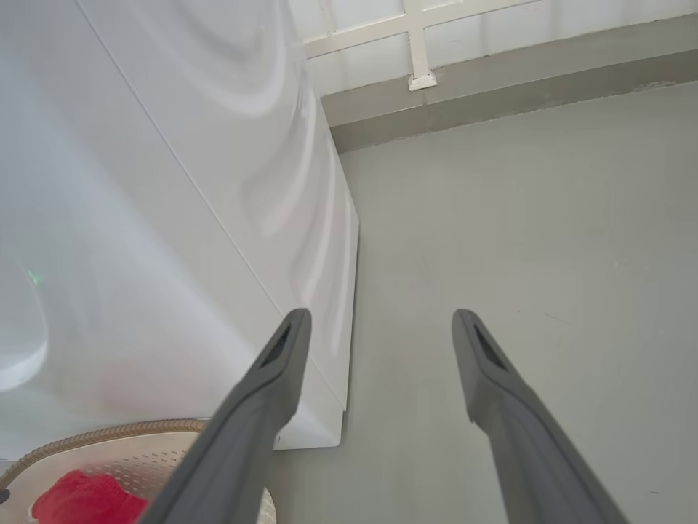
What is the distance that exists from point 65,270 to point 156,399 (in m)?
0.17

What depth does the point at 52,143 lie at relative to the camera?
0.488 ft

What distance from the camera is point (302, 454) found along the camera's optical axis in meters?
0.43

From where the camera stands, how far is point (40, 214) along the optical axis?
6.95 inches

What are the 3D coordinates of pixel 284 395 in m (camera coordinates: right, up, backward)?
(-0.014, -0.030, -0.081)

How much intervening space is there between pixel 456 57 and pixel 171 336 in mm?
995

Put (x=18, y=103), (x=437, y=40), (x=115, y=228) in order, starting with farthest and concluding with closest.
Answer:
(x=437, y=40), (x=115, y=228), (x=18, y=103)

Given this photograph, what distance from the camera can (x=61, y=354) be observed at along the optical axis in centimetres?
27.7

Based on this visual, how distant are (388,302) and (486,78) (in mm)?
638

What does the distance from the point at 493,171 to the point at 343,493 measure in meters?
0.60

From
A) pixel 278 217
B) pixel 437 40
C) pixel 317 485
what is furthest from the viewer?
pixel 437 40

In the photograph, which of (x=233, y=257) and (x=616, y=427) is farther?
(x=616, y=427)

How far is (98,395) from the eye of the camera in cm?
32.8

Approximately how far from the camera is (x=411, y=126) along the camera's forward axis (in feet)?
2.80

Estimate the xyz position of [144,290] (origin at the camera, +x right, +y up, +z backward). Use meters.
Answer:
(-0.120, -0.017, -0.215)

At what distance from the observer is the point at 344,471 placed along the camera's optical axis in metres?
0.40

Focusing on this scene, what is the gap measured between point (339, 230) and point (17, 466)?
45.2cm

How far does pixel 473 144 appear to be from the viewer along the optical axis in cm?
77.6

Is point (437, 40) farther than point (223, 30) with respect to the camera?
Yes

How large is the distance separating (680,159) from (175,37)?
0.76 metres

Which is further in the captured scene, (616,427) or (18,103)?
(616,427)

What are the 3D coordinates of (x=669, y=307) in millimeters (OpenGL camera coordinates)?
(393, -56, -409)

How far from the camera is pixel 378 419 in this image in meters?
0.43
